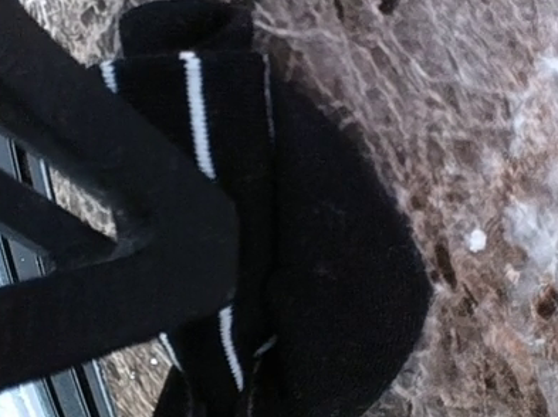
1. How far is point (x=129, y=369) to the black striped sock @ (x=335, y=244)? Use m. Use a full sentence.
The real-world distance between point (x=129, y=369) and the black striped sock @ (x=335, y=244) is approximately 0.077 m.
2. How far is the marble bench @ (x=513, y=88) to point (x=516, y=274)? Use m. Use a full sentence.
The real-world distance between the marble bench @ (x=513, y=88) and point (x=516, y=274) is approximately 0.027 m.
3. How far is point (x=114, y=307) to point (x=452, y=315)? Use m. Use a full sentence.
The real-world distance between point (x=114, y=307) and point (x=452, y=315) is approximately 0.051 m.
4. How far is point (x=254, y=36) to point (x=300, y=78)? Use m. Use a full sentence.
The real-world distance between point (x=254, y=36) and point (x=300, y=78) is approximately 0.012 m.
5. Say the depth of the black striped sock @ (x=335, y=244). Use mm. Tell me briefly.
The black striped sock @ (x=335, y=244) sits 82 mm from the camera.
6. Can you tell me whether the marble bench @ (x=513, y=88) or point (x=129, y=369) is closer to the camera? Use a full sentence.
Out of the marble bench @ (x=513, y=88) and point (x=129, y=369), closest to the camera is the marble bench @ (x=513, y=88).
